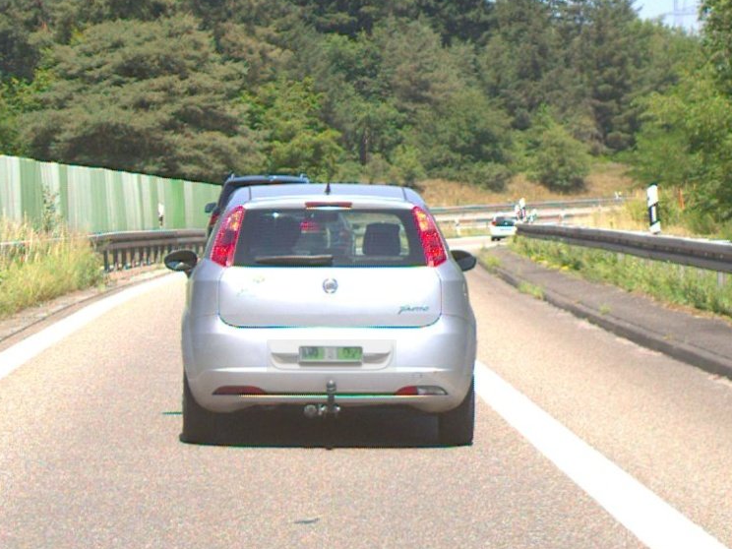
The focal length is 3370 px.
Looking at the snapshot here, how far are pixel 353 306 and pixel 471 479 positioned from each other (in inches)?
45.7

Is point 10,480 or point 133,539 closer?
point 133,539

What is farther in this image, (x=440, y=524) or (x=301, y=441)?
(x=301, y=441)

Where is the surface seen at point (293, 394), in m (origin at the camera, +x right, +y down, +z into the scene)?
(-0.38, 0.62, 17.68)

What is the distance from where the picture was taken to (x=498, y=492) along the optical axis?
54.4 ft

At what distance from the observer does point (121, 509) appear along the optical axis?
15561 mm

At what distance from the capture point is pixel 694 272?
42.3 meters

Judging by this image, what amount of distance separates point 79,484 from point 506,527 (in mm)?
2717

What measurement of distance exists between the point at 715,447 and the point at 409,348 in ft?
9.03

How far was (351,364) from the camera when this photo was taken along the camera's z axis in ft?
58.4

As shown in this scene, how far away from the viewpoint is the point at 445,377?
17.7 metres

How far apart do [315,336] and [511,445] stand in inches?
66.1

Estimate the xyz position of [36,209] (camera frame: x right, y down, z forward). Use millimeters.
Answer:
(-4636, -908, 47330)

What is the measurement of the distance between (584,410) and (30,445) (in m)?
4.96

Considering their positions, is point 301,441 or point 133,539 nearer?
point 133,539

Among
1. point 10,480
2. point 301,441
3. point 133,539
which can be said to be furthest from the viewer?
point 301,441

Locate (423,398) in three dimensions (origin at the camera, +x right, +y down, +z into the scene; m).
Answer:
(0.30, 0.65, 17.68)

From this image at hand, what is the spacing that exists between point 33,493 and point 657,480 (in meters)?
3.23

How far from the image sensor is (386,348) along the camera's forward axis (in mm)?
17709

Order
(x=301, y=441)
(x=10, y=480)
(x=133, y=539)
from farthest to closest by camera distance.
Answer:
(x=301, y=441) > (x=10, y=480) > (x=133, y=539)

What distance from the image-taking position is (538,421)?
2157cm

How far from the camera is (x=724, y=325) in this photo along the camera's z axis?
1284 inches

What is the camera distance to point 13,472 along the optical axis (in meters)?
17.3
